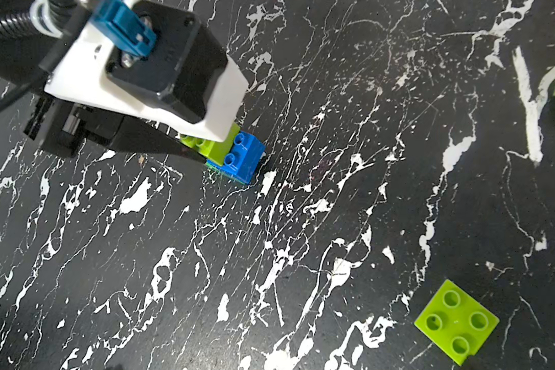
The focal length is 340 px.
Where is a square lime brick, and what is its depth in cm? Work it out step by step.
Location: (457, 322)
Edge pixels: (438, 346), (474, 299)
Apparent span = √((474 − 438)² + (346 − 299)²) = 59 px
Physical span ≈ 3.1 cm
Depth = focal length × physical span ÷ apparent span = 340 × 3.1 ÷ 59 = 17.9 cm
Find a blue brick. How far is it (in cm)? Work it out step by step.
Location: (246, 154)
Edge pixels: (226, 175), (249, 133)
Apparent span = √((249 − 226)² + (175 − 133)²) = 48 px
Physical span ≈ 3.4 cm
Depth = focal length × physical span ÷ apparent span = 340 × 3.4 ÷ 48 = 24.1 cm
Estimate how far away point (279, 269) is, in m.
0.263
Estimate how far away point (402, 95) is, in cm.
26.5
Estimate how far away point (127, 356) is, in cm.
29.5
